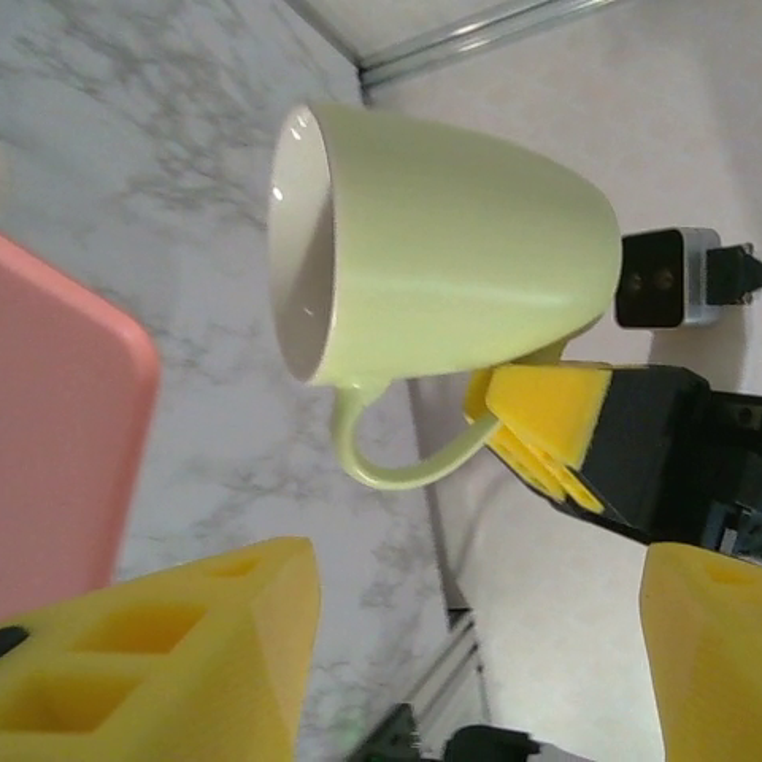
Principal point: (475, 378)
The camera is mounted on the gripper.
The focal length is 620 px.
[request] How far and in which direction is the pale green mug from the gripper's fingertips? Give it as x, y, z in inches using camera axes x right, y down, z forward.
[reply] (-0.4, -2.5, 2.8)
